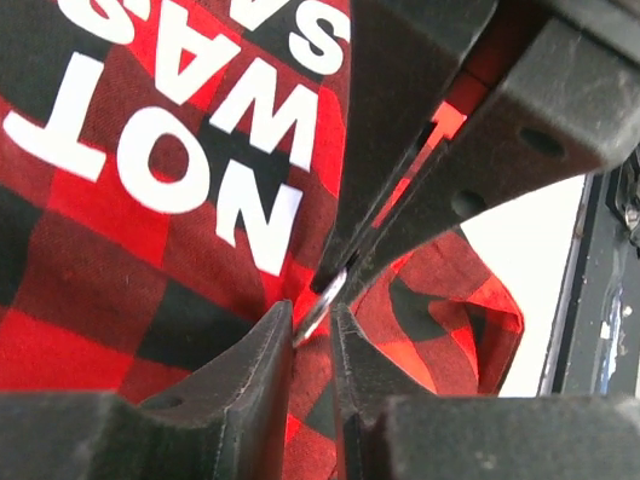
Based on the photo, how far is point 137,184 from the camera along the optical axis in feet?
0.555

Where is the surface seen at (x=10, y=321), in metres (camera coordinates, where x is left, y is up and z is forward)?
(0.092, -0.024, 0.140)

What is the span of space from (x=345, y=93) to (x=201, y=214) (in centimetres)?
9.9

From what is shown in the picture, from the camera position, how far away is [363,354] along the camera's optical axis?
0.099 meters

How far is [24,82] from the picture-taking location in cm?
15.7

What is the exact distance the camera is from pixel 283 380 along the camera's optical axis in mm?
116

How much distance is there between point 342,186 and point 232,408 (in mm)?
73

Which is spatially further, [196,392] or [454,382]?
[454,382]

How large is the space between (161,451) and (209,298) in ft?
0.440

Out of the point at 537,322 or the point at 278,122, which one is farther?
the point at 537,322

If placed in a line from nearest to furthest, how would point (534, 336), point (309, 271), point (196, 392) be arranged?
point (196, 392)
point (309, 271)
point (534, 336)

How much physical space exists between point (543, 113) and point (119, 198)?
13.8 centimetres

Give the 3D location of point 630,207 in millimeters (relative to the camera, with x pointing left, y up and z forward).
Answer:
(-320, 34, 477)

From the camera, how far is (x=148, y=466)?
1.61 inches

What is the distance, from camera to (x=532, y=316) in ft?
1.136

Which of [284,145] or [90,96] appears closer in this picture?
[90,96]

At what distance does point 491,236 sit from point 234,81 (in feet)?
0.689

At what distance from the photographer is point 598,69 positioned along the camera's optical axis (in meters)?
0.071

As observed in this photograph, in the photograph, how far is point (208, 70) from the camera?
196 millimetres

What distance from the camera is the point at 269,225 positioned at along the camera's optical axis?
0.195 m

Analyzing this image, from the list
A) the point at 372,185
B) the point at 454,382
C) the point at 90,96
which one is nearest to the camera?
the point at 372,185

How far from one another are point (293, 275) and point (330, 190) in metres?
0.048

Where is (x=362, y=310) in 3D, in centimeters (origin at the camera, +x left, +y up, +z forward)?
(-1.9, -3.2, 21.4)
